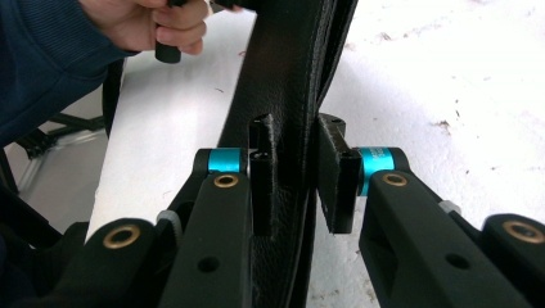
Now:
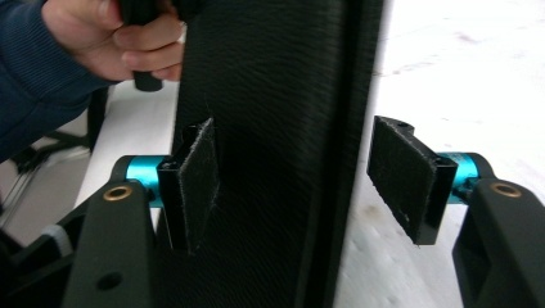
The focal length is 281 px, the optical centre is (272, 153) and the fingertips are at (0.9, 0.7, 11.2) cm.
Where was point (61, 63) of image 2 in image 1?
[86, 34]
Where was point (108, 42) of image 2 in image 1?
[133, 16]
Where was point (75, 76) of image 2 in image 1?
[98, 47]
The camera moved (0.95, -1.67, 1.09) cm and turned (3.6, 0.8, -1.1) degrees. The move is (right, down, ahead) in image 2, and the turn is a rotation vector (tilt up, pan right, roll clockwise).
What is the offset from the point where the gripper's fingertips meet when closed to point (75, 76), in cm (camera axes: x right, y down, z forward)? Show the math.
Match in image 1: (98, 47)
Lens distortion: small, but the parallax is too slight for a reliable depth
Depth ≈ 23.7 cm
Right of the camera ≈ -16.8 cm
Down from the camera ≈ -6.6 cm
From the fingertips = (right, down, depth) - fingertips = (-16.8, -6.6, 23.7) - (0.9, 0.7, 11.2) = (-17.7, -7.3, 12.5) cm
Is that point where the fingertips would close? no
